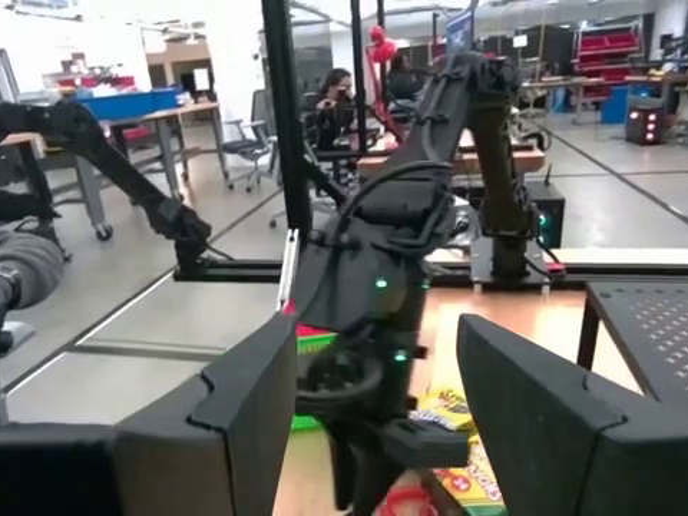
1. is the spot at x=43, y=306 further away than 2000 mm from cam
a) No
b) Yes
b
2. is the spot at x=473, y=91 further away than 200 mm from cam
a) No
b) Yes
b
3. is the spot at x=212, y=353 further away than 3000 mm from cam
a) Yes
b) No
b
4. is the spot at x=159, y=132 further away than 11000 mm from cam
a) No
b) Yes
a
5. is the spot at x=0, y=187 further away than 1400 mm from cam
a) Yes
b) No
a
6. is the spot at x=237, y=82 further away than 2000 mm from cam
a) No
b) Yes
b
